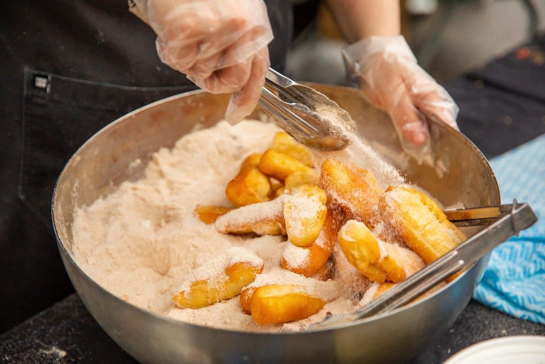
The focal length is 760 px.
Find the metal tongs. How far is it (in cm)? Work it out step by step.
Location: (449, 260)
Endpoints: (309, 329), (528, 204)
Span in the image = sqrt((528 - 309)**2 + (329 - 204)**2) = 252 px
Actual span ~ 21.1 cm
Distance = focal length * actual span / span in the image = 760 * 21.1 / 252 = 63.6 cm
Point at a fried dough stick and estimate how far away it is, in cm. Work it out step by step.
Location: (376, 255)
Endpoints: (338, 234), (412, 273)
Span in the image = sqrt((412 - 338)**2 + (273 - 234)**2) = 84 px
Actual span ~ 7.4 cm
Distance = focal length * actual span / span in the image = 760 * 7.4 / 84 = 67.0 cm
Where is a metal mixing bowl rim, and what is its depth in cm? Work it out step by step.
Location: (237, 331)
Endpoints: (51, 207), (450, 285)
Span in the image = sqrt((450 - 51)**2 + (285 - 207)**2) = 407 px
Actual span ~ 32.9 cm
Distance = focal length * actual span / span in the image = 760 * 32.9 / 407 = 61.4 cm
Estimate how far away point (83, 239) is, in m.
0.808
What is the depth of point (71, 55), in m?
0.928
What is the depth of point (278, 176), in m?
0.848
